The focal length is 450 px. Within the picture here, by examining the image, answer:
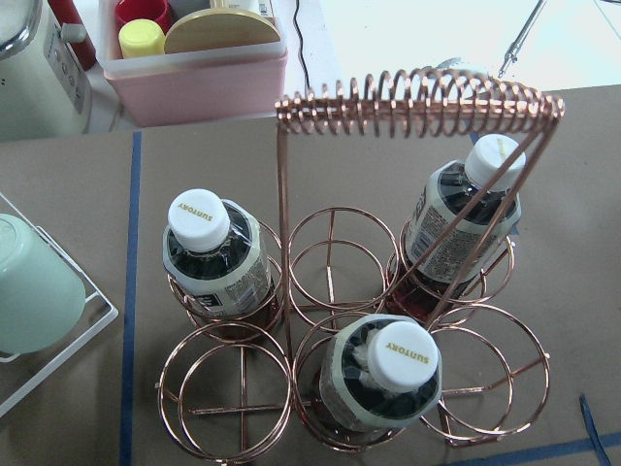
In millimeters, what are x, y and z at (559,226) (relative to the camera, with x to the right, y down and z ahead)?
(270, -10, 491)

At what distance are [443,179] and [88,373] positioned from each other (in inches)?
13.63

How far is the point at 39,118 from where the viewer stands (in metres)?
0.560

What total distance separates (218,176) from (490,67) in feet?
1.647

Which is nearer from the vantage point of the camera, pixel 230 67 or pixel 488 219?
pixel 488 219

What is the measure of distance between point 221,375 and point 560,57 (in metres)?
0.755

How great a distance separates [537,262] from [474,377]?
0.472 ft

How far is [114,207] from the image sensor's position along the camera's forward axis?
48.6cm

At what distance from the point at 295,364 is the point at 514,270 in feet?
0.821

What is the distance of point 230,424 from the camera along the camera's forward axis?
388mm

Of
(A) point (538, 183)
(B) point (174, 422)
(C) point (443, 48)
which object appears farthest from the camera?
(C) point (443, 48)

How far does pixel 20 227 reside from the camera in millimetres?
293

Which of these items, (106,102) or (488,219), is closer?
(488,219)

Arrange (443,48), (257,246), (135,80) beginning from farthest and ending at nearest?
(443,48), (135,80), (257,246)

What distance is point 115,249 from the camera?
463 millimetres

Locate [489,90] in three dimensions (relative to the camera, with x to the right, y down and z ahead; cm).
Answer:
(5.3, -4.3, 13.4)

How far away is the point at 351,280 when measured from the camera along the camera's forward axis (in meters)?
0.455

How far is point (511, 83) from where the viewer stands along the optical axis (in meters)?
0.136

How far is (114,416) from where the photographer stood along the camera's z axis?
38.9 centimetres

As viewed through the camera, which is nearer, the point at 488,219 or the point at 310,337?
the point at 488,219

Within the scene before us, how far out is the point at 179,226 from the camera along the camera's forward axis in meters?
0.234

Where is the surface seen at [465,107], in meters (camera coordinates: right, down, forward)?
(0.046, -0.038, 0.133)

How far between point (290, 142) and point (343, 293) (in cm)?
19.7
